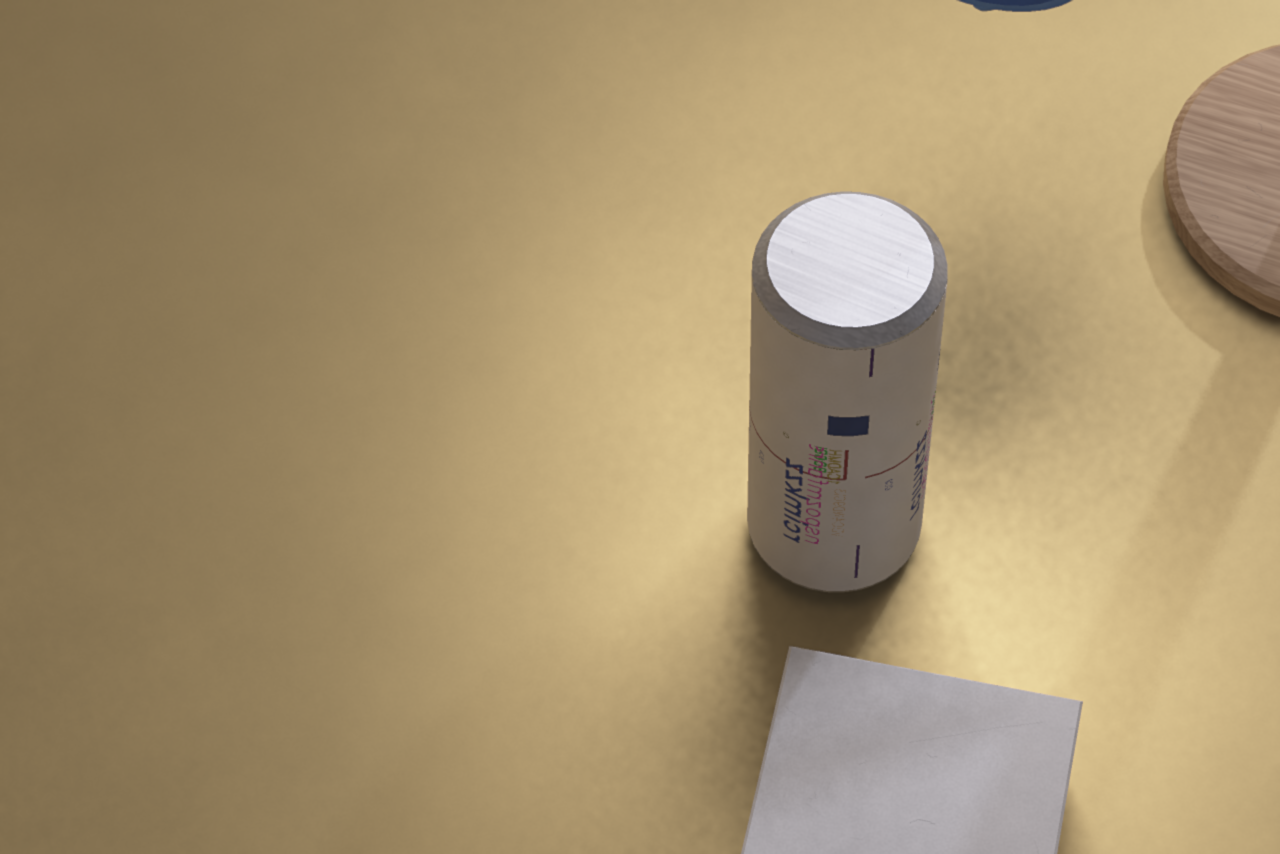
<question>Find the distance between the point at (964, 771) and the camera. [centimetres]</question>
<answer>86.4 centimetres</answer>
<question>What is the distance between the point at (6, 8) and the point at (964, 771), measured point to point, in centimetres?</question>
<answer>44.8 centimetres</answer>
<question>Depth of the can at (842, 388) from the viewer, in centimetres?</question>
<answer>85.7 centimetres</answer>
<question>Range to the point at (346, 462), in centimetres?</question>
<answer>98.0 centimetres</answer>
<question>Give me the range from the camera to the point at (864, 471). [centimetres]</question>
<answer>89.2 centimetres</answer>
